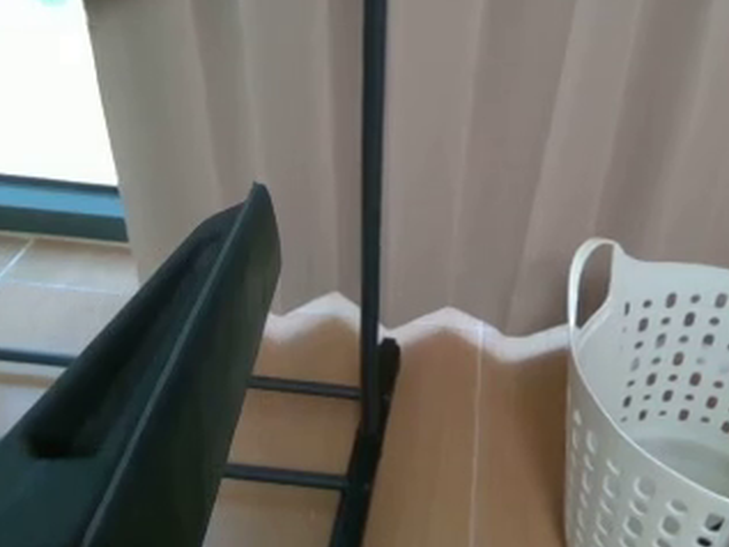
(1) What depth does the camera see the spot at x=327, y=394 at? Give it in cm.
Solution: 115.6
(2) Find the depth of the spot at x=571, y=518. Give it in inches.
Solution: 34.5
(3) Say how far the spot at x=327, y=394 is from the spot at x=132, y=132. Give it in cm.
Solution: 46.6
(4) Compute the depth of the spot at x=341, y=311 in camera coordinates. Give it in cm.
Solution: 132.0
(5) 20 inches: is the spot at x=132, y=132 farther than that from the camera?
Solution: Yes
